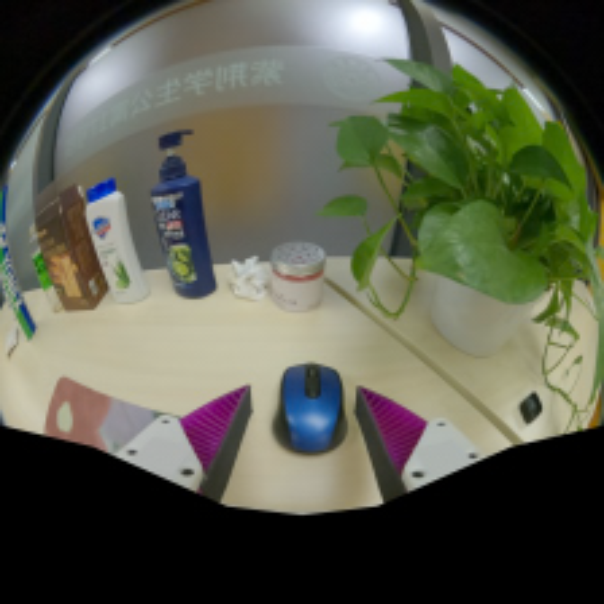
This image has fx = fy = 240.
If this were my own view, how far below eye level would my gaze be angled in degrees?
39 deg.

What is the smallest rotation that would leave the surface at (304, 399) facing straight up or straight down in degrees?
9 deg.

